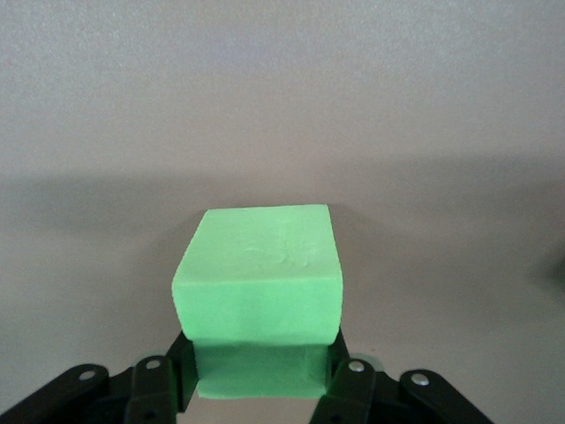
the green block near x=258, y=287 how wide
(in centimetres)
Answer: 5.6
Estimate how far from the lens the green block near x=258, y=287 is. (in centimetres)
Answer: 11.2
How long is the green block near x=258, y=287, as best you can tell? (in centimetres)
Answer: 8.0
